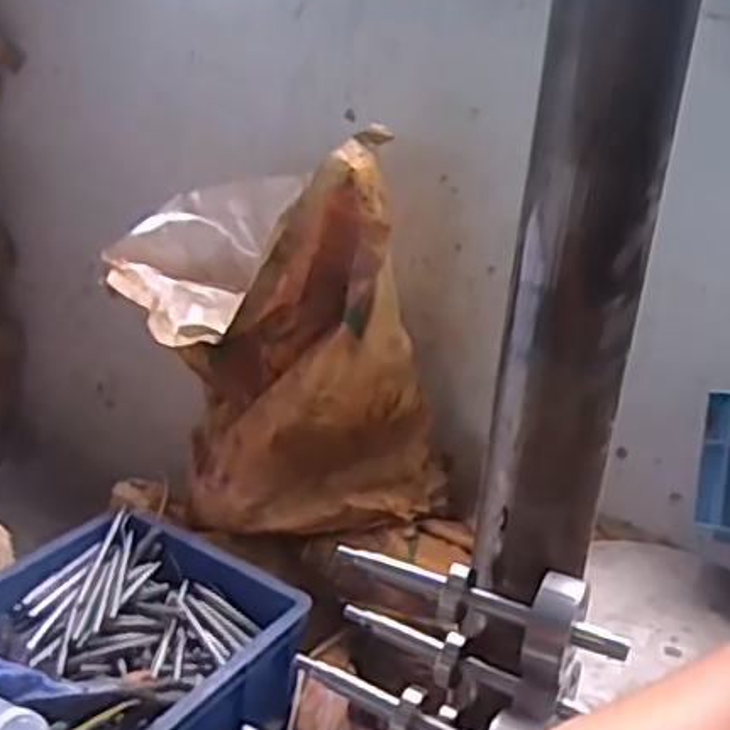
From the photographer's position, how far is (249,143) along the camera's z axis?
4.261ft

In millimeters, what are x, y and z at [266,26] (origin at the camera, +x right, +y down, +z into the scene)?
(-127, -437, 1238)

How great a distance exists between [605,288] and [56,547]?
83.4 centimetres

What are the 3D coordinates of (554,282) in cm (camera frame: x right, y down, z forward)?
(9.1, -4.0, 45.8)

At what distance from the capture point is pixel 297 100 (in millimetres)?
1257

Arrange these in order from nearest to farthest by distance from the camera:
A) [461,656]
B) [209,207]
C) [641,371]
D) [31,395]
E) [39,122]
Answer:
1. [461,656]
2. [641,371]
3. [209,207]
4. [39,122]
5. [31,395]

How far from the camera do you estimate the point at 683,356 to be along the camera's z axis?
1086 mm

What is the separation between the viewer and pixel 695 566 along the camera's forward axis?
85.2 centimetres

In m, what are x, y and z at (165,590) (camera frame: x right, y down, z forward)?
(-0.225, 0.254, 1.094)

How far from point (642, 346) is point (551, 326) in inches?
26.58

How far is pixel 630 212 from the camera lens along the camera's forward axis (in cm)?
43.7

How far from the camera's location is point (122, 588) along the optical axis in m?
1.099

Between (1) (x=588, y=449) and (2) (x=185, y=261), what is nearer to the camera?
(1) (x=588, y=449)

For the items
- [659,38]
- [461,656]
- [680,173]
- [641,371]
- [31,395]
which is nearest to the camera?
[659,38]

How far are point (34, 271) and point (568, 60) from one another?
1.425 m

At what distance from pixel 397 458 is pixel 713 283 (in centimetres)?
43.5

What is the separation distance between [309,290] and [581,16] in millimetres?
731

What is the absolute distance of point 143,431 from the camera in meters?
1.669

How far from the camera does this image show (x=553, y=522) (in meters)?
0.509

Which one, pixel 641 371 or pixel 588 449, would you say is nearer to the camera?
pixel 588 449

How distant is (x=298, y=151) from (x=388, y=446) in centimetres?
41.0

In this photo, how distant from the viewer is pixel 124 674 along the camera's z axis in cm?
103.1

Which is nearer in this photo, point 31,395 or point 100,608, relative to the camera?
point 100,608
